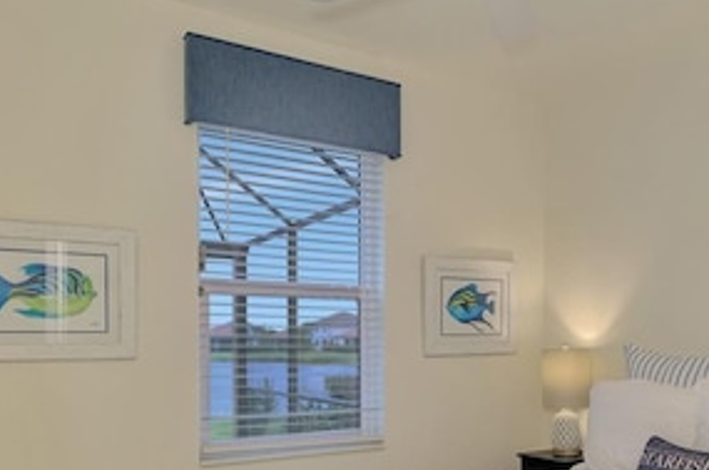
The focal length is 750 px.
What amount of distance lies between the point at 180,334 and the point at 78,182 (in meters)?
0.70

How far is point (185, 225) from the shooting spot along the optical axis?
3266 millimetres

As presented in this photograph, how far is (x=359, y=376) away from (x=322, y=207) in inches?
32.6

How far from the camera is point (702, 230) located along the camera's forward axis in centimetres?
322

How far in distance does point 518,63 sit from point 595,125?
515 millimetres

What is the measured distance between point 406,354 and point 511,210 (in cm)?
104

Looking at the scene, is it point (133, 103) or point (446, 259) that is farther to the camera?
point (446, 259)

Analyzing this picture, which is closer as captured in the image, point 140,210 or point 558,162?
point 140,210

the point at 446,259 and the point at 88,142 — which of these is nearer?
the point at 88,142

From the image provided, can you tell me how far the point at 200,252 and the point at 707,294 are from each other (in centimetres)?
221

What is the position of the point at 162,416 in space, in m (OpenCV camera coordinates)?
(-0.77, 0.75, 3.12)

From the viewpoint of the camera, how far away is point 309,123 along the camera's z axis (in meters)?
3.53

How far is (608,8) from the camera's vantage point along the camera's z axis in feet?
10.4

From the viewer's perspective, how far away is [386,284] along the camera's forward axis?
367 centimetres

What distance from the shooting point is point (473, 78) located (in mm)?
4040

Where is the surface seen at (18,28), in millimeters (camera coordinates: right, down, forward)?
(-1204, -730, 3068)

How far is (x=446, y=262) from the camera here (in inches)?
151

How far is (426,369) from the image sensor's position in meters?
3.74

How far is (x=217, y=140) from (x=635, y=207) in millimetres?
1975

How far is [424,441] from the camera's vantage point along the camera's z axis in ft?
12.1

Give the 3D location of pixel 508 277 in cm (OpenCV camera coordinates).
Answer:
(85, 24, 403)
